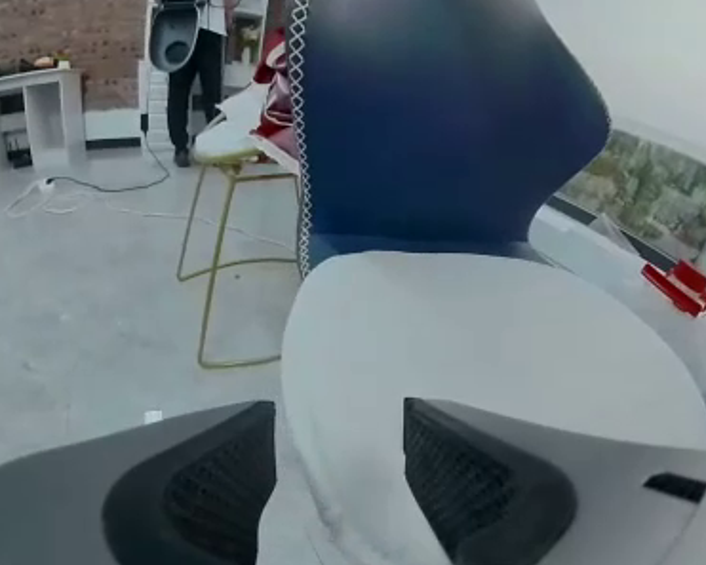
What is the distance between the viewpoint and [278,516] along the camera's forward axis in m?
0.466

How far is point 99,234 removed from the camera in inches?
39.92

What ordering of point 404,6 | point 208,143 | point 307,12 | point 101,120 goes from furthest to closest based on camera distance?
point 101,120 > point 208,143 > point 404,6 > point 307,12

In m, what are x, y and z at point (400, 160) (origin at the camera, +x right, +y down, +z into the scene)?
(0.049, -0.124, 0.278)

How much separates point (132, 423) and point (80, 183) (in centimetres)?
187.1

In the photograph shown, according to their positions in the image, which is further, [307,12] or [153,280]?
[153,280]

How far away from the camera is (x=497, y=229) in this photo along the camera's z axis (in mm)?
394

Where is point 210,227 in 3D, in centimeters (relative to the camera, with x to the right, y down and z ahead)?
(-65.6, -24.8, 122.6)

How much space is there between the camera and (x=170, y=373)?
624 millimetres

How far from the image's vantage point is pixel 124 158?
1.946 metres

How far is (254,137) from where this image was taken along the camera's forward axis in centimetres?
48.9

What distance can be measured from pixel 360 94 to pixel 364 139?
1.71 inches

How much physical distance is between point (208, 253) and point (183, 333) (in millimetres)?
421

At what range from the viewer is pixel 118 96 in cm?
198.6

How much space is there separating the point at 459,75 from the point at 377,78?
0.093m

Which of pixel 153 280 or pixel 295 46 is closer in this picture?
pixel 295 46

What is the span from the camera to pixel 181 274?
92.0cm

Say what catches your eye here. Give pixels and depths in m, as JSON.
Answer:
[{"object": "cushion", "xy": [446, 94], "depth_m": 0.244}]
